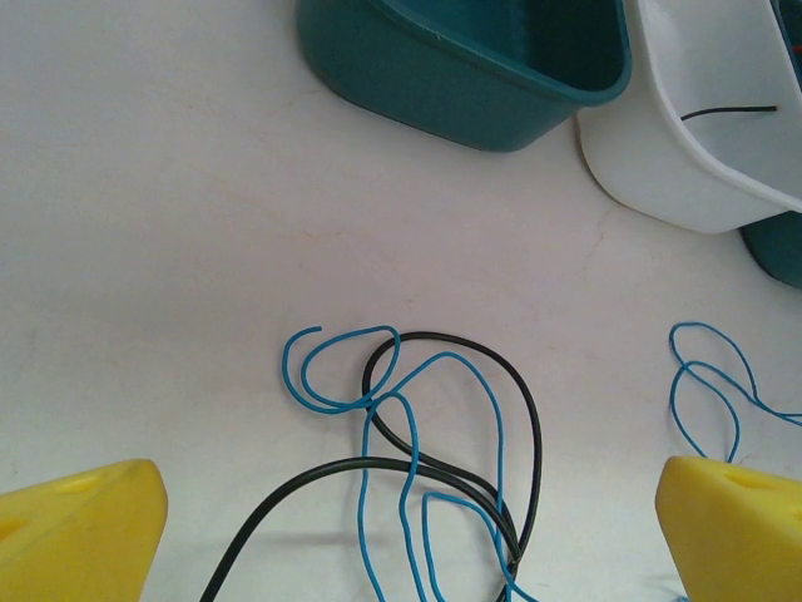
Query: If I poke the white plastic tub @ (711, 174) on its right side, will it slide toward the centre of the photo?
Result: yes
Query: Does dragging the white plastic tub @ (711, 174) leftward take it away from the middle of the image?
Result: no
